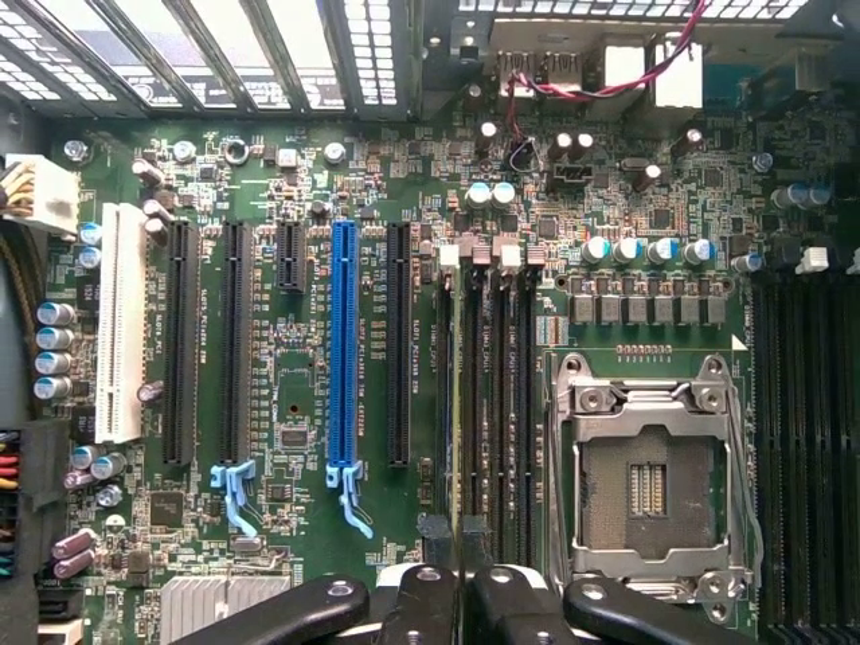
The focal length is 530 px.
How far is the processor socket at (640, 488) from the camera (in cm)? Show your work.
True span ≈ 6.8 cm
Edge pixels: (571, 499), (742, 473)
Apparent span = √((742 - 571)² + (499 - 473)²) = 173 px
Distance = focal length × true span / apparent span = 530 × 6.8 / 173 = 20.8 cm
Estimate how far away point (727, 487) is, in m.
0.202
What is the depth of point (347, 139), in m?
0.208
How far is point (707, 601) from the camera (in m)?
0.198
